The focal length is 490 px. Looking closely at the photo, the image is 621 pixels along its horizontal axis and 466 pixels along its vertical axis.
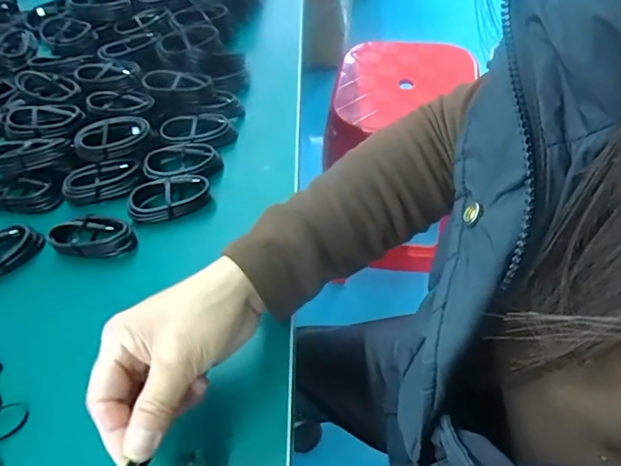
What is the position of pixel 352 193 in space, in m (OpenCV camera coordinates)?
(0.030, -0.028, 0.353)

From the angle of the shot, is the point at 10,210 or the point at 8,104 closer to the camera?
the point at 10,210

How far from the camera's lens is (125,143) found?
49.1cm

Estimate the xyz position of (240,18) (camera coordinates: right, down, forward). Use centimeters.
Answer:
(-9.3, -28.7, 65.5)

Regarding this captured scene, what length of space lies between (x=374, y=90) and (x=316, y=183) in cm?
63.9

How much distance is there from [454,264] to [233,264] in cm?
15.0

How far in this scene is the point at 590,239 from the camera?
0.19 meters

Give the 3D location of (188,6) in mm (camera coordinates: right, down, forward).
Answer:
(-151, -283, 612)

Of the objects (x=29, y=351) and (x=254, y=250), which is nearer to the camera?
(x=254, y=250)

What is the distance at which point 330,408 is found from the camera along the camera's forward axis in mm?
616

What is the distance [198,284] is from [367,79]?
0.77 metres

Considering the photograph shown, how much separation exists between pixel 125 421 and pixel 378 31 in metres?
1.79

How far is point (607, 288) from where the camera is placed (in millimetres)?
183

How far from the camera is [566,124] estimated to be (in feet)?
0.62

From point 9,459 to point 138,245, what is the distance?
0.18 meters

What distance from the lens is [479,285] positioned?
0.20m

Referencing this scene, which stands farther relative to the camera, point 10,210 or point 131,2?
point 131,2

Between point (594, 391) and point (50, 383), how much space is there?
1.249 feet

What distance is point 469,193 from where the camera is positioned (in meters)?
0.22

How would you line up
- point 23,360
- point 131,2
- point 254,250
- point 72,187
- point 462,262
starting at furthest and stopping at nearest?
point 131,2 → point 72,187 → point 23,360 → point 254,250 → point 462,262

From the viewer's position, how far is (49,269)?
0.45 meters

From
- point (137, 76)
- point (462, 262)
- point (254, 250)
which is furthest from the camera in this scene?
point (137, 76)

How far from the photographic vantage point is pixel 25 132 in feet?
1.65
